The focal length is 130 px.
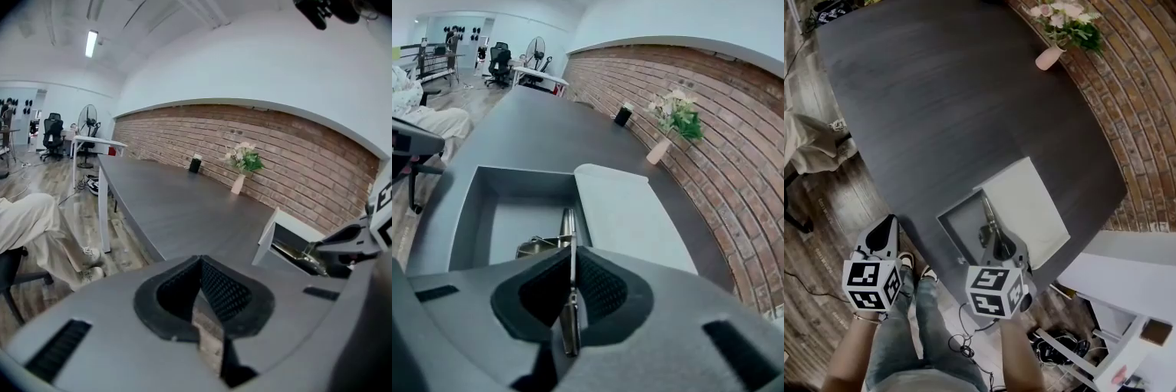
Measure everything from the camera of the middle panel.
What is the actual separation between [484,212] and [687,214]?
1.851 ft

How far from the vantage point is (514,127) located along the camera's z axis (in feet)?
0.929

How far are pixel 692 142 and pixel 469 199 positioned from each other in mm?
799

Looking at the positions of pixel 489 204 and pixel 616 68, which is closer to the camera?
pixel 489 204

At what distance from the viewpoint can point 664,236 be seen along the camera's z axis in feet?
0.526

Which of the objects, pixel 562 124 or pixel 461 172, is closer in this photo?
pixel 461 172

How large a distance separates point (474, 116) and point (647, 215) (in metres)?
2.256

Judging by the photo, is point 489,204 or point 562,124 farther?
point 562,124

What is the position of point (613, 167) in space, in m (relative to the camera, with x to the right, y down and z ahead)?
(0.076, -0.082, 0.374)

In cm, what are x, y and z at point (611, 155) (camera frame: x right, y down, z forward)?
(7.7, -12.9, 41.7)

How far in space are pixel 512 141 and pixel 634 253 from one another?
11.96 inches

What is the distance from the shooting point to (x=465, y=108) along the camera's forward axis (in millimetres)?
1246

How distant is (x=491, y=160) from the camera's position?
19.5cm

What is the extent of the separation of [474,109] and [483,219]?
2.381 meters

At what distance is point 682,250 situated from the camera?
158mm

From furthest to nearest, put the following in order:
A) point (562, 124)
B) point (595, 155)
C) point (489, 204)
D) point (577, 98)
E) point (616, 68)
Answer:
point (577, 98), point (616, 68), point (562, 124), point (595, 155), point (489, 204)

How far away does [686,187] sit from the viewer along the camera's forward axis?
0.567 metres

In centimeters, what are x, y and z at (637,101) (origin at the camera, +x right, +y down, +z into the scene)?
(38.3, -68.4, 81.3)

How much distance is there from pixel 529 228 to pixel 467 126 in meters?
0.733

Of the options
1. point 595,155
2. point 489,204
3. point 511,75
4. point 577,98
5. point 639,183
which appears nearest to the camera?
point 489,204

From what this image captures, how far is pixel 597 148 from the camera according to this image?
1.348 ft

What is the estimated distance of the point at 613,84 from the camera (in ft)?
3.459

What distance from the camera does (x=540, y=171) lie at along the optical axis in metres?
0.156
